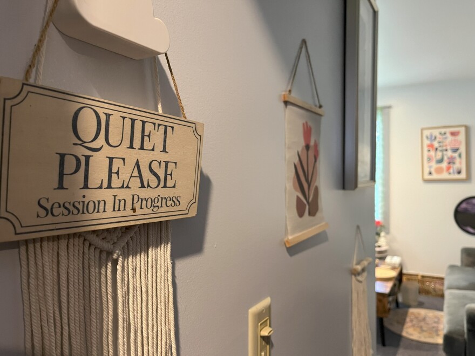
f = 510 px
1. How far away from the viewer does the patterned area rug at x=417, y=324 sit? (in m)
4.448
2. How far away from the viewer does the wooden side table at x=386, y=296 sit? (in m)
4.019
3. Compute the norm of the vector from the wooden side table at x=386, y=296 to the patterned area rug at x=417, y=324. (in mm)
674
